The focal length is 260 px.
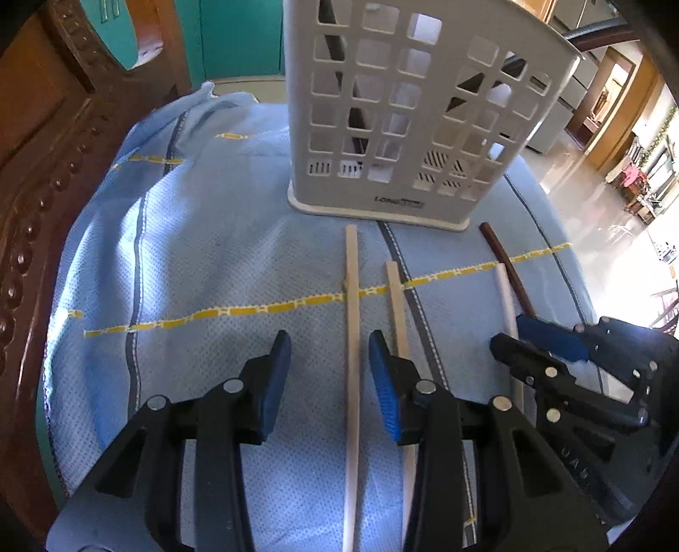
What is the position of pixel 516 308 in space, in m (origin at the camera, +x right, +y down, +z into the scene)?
(0.140, 0.025, 0.156)

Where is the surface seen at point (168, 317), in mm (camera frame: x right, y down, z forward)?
(-91, 25, 128)

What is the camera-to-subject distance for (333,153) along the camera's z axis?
0.135m

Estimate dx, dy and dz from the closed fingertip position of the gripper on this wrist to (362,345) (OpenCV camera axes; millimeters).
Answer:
(19, 3, 5)

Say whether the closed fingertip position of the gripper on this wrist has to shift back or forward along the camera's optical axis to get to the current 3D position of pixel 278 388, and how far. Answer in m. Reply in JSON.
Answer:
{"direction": "back", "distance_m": 0.039}

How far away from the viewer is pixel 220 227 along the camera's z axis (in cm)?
15.9

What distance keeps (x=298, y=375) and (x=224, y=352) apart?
0.134 ft

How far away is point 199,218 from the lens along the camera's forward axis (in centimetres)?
16.0

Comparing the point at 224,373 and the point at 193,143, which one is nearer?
the point at 224,373

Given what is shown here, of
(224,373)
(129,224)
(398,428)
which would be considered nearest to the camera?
(398,428)

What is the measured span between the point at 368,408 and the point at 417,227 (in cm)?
12.6

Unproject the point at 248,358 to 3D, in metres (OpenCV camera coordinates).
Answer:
(-0.041, 0.043, 0.126)

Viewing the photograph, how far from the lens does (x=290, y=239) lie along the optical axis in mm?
162

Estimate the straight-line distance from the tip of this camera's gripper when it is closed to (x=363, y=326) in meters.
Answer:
0.023

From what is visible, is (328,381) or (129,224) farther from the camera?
(129,224)

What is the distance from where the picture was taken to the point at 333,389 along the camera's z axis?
125 mm

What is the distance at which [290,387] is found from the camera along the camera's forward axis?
122 millimetres

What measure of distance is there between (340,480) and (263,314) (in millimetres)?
97

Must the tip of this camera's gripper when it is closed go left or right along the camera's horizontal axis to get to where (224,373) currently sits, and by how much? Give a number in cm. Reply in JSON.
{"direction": "left", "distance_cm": 5.3}

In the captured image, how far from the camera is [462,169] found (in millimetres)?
136

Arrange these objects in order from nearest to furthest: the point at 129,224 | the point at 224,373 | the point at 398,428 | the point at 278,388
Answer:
1. the point at 398,428
2. the point at 278,388
3. the point at 224,373
4. the point at 129,224

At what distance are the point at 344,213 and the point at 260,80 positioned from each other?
5.460 feet

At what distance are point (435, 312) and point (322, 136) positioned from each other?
12.1 centimetres

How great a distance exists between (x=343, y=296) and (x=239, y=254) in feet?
0.221

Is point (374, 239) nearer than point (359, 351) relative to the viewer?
No

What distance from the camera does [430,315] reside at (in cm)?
14.8

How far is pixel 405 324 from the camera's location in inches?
5.50
